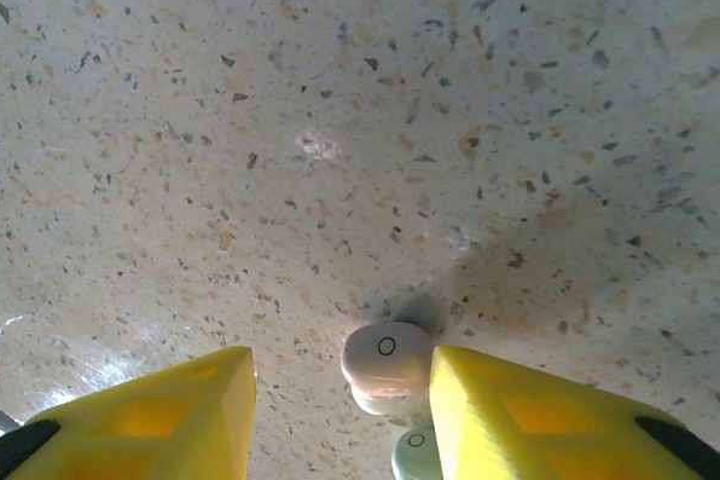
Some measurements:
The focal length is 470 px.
The vertical direction in the image that takes the gripper away from the mint earbud @ [416, 457] is up.
The displacement taking the pink-cream earbud @ [385, 365] to the mint earbud @ [416, 457], expressed in the camera's left/right, up/down and forward/back, is 9 millimeters right, 27 millimeters down and 13 millimeters forward.
